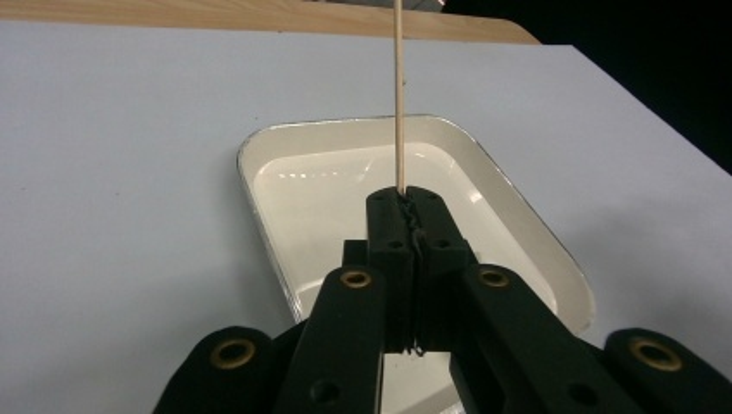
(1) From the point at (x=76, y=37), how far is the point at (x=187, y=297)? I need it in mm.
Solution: Approximately 179 millimeters.
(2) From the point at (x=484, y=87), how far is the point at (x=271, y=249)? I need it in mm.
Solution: Approximately 265 millimeters.
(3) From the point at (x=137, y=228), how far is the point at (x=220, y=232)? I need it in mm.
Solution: Approximately 33 millimeters.
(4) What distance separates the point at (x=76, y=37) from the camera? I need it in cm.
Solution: Estimated at 21.4 centimeters.
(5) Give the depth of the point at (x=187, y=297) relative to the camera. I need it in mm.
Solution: Approximately 144 millimeters.
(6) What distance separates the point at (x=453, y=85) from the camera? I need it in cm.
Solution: Somewhere near 31.8 centimeters.
